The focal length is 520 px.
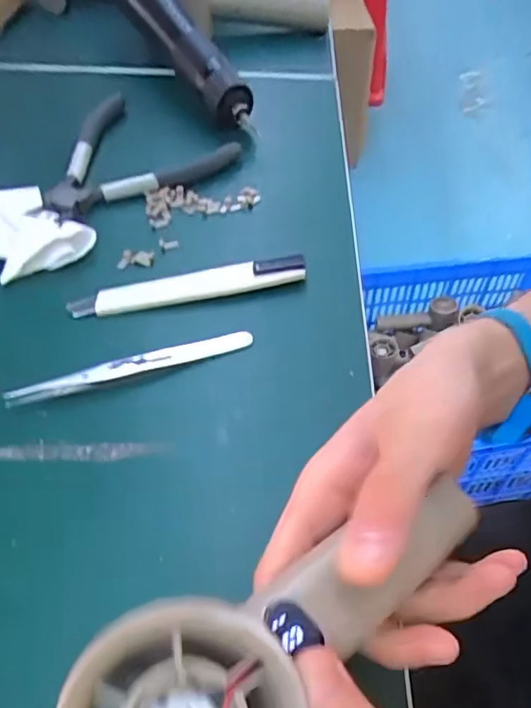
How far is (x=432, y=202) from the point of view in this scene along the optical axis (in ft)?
6.591

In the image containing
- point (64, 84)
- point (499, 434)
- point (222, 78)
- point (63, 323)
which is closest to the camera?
point (499, 434)

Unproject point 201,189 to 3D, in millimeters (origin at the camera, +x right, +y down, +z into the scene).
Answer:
(-41, -103, 404)

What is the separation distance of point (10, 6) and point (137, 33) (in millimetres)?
121

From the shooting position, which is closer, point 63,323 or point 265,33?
point 63,323

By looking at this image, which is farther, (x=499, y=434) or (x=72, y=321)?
(x=72, y=321)

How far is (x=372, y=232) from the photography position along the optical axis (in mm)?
2107

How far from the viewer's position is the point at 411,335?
103.4cm

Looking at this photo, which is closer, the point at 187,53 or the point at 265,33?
the point at 187,53

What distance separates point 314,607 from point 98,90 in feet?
1.567

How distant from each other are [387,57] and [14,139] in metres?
1.789

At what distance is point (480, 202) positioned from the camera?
1965 millimetres

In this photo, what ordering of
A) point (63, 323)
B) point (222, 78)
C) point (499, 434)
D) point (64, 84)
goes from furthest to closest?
point (64, 84)
point (222, 78)
point (63, 323)
point (499, 434)

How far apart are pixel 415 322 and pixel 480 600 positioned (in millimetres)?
923

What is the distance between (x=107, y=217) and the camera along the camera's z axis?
0.386 m

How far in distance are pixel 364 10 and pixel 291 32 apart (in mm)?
1545

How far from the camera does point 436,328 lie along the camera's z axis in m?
1.008

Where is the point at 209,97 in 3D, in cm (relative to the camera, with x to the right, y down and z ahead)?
(-3.8, -18.0, 46.0)

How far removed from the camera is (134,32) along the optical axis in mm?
516

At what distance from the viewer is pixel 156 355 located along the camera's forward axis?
0.301 m

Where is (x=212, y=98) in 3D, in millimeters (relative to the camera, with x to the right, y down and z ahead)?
(-36, -178, 459)

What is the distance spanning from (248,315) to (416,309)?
2.576 ft

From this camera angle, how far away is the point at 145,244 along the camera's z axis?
370 millimetres
